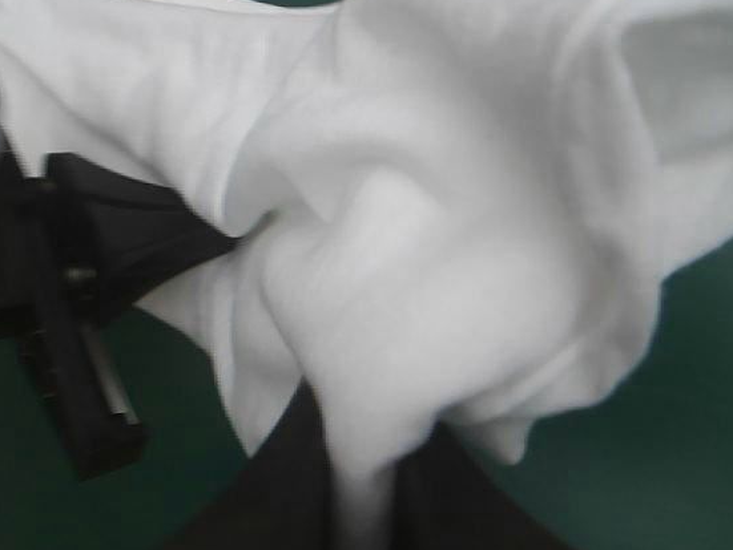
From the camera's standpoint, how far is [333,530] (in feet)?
0.303

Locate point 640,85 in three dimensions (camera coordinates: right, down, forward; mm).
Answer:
(54, -38, 131)

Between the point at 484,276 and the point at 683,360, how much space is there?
0.352 ft

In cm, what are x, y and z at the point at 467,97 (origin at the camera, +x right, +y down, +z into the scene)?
(2.2, -3.8, 14.1)

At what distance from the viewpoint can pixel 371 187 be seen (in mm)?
142

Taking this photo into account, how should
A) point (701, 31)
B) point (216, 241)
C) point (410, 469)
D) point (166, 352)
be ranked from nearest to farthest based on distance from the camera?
point (410, 469) → point (701, 31) → point (216, 241) → point (166, 352)

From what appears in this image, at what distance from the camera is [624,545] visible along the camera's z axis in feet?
0.693

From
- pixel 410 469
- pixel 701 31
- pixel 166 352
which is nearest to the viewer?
pixel 410 469

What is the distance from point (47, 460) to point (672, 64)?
34.4 centimetres

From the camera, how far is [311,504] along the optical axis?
3.11 inches

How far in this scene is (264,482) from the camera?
3.26 inches

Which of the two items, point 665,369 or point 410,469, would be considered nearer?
point 410,469

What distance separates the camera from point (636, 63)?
12.9 cm

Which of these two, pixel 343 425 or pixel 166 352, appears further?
pixel 166 352

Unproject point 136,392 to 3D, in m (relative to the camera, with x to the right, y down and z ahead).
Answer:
(-0.110, 0.056, 0.317)

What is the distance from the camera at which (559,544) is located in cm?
7.0

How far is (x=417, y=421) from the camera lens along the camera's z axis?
99 mm

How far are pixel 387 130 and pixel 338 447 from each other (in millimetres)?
75

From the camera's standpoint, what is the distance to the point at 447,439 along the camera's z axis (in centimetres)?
9.5

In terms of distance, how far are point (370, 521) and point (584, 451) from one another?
0.140m

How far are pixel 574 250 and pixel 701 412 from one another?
101 mm

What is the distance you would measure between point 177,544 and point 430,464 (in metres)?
0.034
